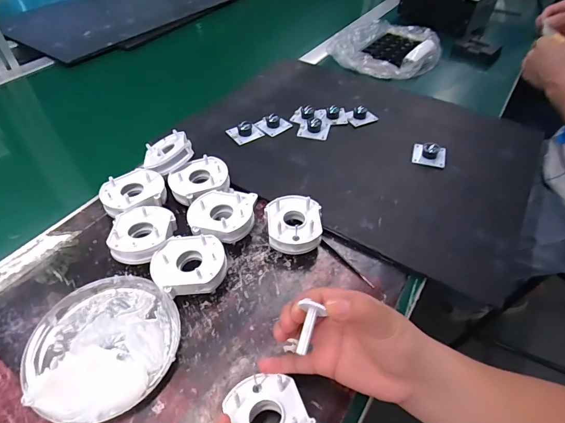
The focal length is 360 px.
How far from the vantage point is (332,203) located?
1.428ft

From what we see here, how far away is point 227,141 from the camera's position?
523 mm

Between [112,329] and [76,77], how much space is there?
61.8 centimetres

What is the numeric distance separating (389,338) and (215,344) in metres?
0.16

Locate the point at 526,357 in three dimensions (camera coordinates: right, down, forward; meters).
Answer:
(0.631, 0.377, 0.920)

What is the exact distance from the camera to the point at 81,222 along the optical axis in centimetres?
42.3

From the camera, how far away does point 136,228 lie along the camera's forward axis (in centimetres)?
37.9

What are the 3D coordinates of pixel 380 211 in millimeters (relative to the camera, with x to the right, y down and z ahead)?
(118, 0, 431)

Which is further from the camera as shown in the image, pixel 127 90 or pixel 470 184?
pixel 127 90

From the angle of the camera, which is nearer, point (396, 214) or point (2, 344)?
point (2, 344)

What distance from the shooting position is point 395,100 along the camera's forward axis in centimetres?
60.5

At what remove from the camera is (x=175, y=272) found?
0.34m

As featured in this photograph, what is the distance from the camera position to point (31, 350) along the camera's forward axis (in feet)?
1.03

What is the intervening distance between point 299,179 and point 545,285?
1000 mm

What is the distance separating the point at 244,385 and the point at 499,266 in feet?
0.97

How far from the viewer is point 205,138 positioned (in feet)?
1.73

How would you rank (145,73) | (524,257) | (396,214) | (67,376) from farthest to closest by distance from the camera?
(145,73), (524,257), (396,214), (67,376)

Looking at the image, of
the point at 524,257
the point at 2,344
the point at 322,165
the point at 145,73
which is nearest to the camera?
the point at 2,344

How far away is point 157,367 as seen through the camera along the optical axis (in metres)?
0.31

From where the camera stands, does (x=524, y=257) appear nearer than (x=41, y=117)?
Yes

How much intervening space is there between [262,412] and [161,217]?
220 millimetres

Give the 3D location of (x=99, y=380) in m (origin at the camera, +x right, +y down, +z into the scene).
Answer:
(-0.148, 0.137, 0.288)

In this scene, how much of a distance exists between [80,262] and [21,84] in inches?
21.84
